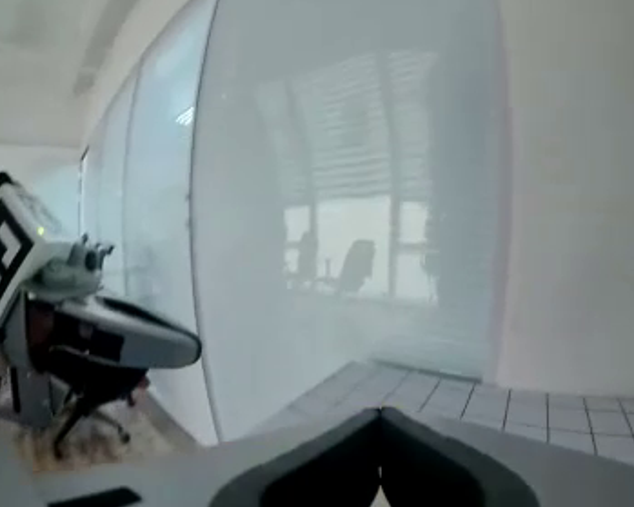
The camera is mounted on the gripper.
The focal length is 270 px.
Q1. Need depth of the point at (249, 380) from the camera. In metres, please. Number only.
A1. 0.918

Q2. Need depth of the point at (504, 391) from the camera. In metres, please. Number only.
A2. 0.372

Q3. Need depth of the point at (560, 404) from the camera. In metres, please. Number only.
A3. 0.289

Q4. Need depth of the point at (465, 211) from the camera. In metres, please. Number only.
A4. 0.456

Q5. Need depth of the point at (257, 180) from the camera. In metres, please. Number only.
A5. 0.819

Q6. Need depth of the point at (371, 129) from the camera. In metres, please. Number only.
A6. 0.574

